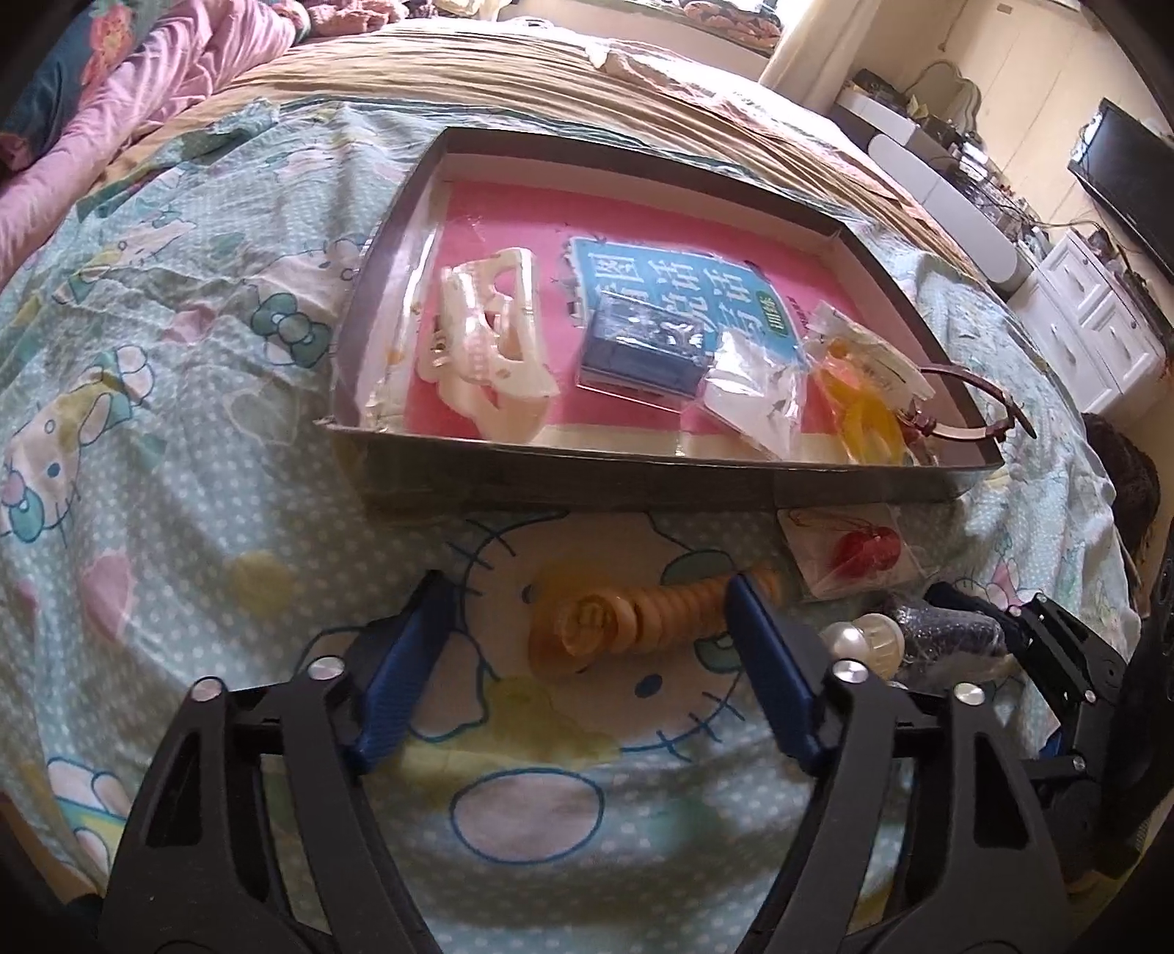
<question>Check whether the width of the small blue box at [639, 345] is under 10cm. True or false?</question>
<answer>True</answer>
